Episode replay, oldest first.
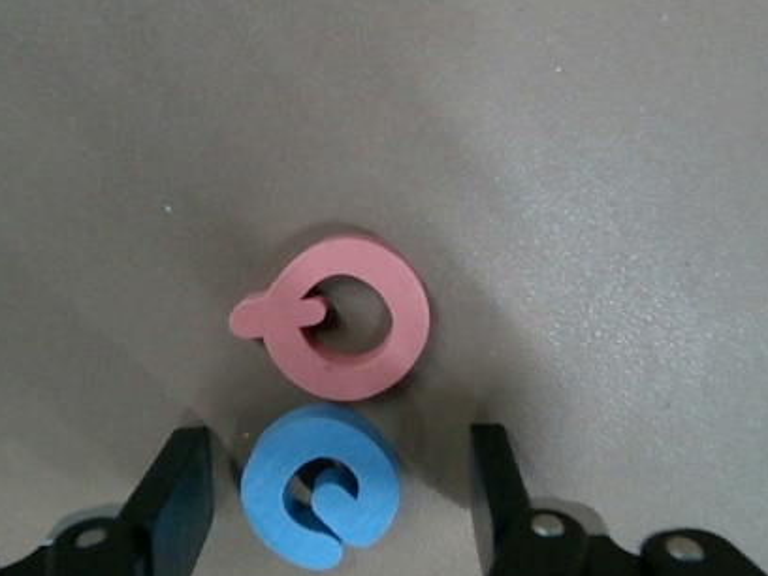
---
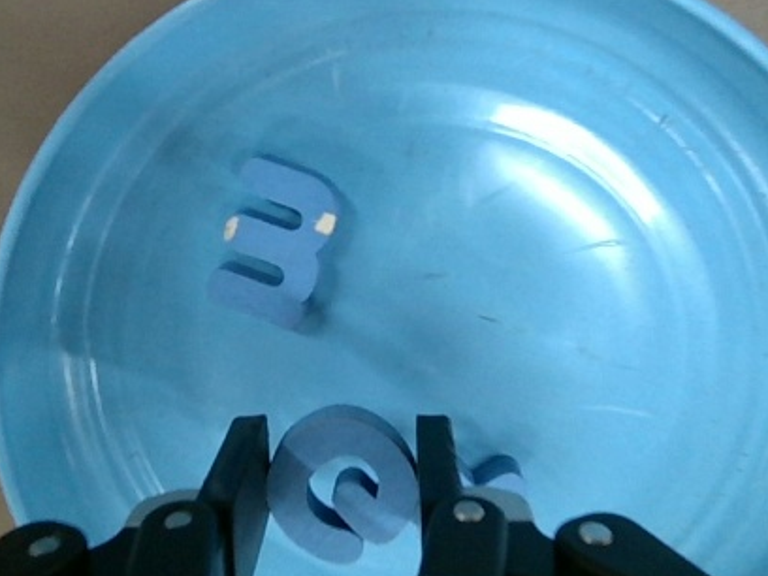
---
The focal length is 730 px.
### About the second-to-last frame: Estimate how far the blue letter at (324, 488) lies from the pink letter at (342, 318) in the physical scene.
3.4 centimetres

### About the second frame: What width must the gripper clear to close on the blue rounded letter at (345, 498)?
3.0 centimetres

